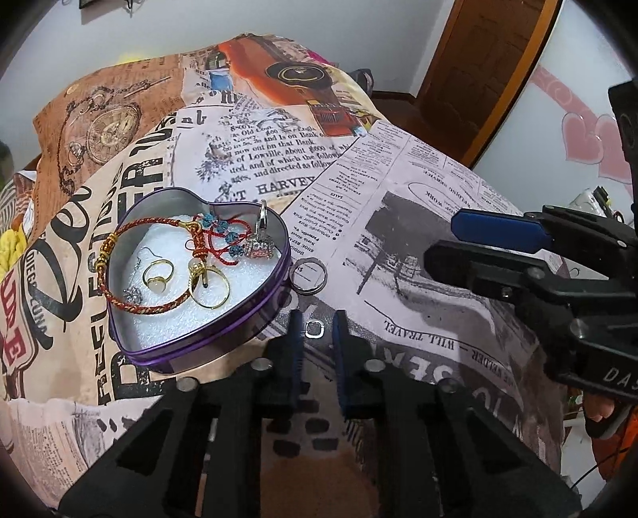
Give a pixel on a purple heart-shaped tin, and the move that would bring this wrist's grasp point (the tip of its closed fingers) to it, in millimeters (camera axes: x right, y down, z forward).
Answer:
[191,339], offset (-50, -2, -48)

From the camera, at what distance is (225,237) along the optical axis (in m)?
0.126

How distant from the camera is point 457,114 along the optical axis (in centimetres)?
141.5

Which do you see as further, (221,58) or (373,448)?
(221,58)

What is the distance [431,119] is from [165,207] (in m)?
2.151

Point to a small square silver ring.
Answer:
(314, 328)

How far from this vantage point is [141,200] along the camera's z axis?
0.116 metres

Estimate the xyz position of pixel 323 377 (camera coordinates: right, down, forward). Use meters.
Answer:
(0.002, 0.057, 0.106)

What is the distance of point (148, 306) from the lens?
3.70 inches

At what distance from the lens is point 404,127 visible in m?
1.478

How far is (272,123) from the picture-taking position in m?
0.218

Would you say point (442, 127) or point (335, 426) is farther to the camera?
point (442, 127)

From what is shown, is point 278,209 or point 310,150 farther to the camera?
point 310,150

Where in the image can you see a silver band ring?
(308, 274)

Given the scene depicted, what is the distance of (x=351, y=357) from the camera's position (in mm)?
85

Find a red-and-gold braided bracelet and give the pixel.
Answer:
(119,279)

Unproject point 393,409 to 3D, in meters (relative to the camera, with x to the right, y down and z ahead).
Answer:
(0.021, 0.043, 0.057)

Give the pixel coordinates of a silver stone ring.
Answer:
(259,244)

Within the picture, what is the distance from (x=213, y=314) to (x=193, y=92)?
15.94 inches

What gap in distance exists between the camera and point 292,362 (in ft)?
0.267

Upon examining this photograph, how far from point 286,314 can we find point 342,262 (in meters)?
0.047

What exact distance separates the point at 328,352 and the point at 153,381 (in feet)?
0.303
